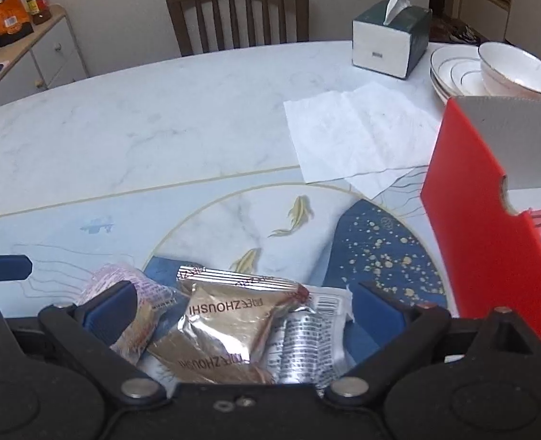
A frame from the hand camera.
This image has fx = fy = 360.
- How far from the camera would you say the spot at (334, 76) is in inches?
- 18.1 in
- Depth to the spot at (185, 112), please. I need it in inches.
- 16.8 in
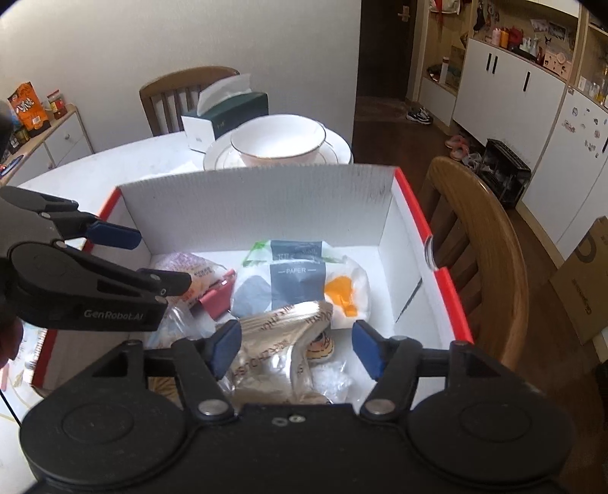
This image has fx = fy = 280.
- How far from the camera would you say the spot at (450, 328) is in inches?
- 5.9 in
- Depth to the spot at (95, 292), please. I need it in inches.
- 3.9 in
